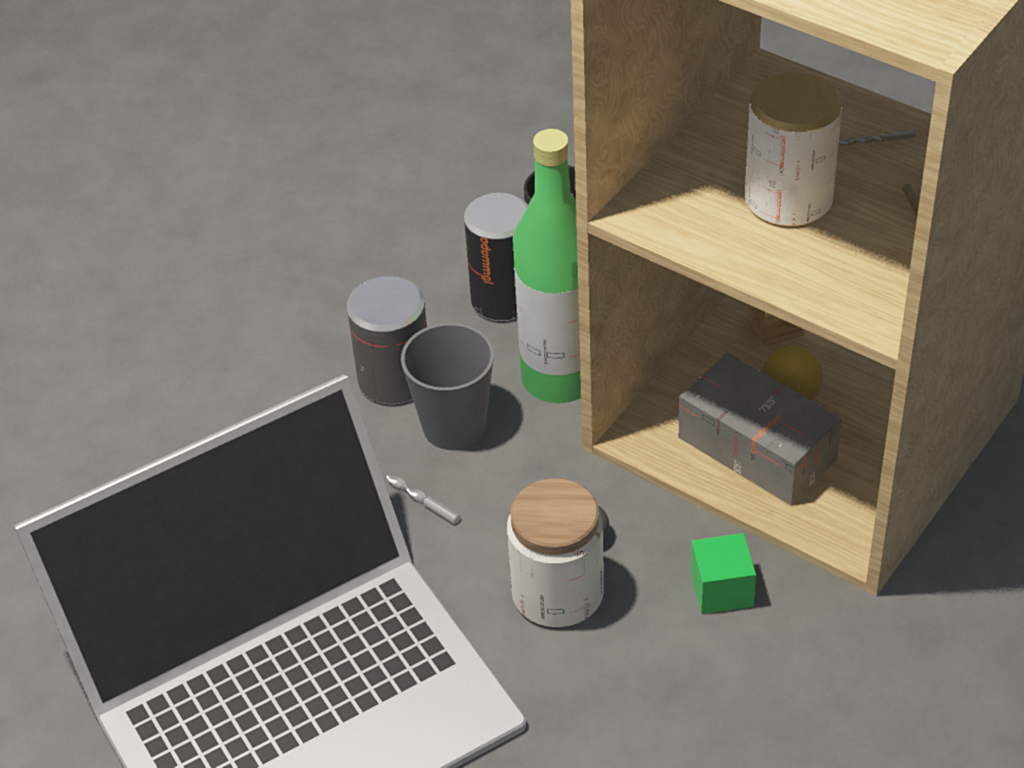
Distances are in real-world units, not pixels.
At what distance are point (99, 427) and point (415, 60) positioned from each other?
63.1cm

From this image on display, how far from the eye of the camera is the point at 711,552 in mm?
1768

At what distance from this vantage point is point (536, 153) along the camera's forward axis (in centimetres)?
176.7

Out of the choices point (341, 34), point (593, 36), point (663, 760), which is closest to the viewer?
point (593, 36)

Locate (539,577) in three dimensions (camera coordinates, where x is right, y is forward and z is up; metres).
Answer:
(0.024, 1.723, -0.166)

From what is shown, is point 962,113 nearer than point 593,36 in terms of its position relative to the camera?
Yes

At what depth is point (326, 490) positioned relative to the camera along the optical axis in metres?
1.765

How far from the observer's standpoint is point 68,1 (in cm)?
244.5

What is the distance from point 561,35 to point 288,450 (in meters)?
0.813

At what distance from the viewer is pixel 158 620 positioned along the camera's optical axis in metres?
1.723

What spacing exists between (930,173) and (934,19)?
0.108 metres

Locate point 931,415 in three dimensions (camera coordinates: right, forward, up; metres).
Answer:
(0.351, 1.686, -0.026)

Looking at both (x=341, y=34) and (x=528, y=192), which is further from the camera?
(x=341, y=34)

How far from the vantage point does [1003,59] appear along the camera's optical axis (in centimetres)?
144.1

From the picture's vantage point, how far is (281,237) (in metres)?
2.140

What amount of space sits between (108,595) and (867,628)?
656mm

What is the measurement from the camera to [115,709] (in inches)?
67.89
